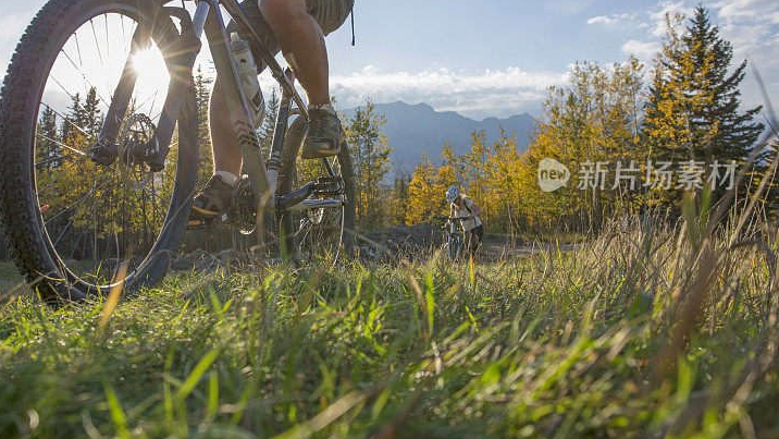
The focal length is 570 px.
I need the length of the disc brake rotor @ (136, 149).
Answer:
0.17 m.
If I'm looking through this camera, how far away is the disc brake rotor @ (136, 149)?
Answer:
1.29 m.
